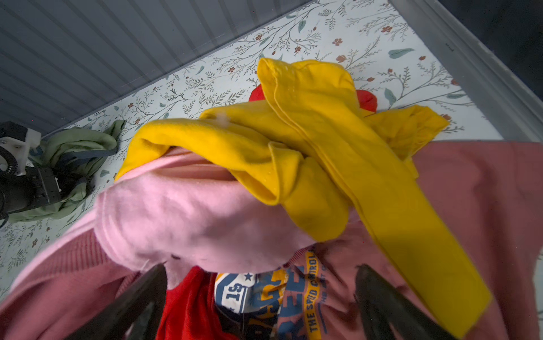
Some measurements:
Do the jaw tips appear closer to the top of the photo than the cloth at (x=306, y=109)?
no
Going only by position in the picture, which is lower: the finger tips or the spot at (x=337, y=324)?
the spot at (x=337, y=324)
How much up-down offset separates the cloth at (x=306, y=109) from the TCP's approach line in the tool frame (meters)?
0.057 m up
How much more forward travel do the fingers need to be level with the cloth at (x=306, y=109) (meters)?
0.090 m
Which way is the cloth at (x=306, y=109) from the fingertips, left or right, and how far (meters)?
0.037 m to the right
